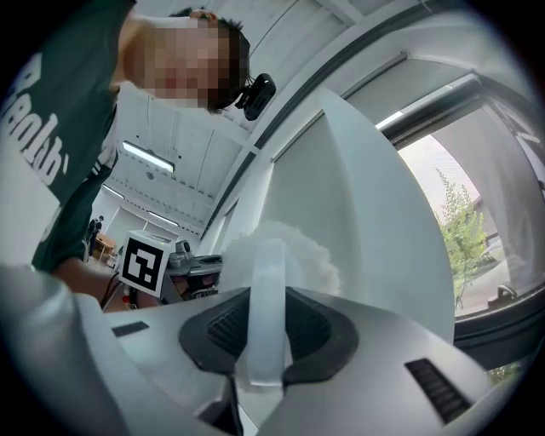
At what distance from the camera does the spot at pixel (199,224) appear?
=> I'd estimate 394.7 cm.
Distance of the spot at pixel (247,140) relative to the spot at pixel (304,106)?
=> My estimate is 73.7 cm.
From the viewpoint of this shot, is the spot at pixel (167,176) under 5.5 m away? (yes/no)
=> yes
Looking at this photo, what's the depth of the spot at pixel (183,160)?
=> 183.8 cm from the camera.
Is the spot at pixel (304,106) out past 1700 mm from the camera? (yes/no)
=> no
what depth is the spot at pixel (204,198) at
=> Roughly 262.7 cm.
